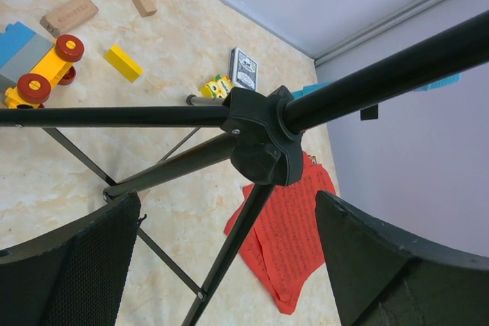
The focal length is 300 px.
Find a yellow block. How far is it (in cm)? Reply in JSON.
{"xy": [123, 63], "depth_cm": 40.4}
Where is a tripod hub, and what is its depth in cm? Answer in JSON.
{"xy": [266, 135], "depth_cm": 16.0}
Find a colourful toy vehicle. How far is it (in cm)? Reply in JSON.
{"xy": [19, 58], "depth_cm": 29.3}
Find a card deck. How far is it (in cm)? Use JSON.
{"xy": [242, 67], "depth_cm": 59.1}
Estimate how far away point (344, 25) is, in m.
0.803
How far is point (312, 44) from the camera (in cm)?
87.0
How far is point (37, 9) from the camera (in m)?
0.360
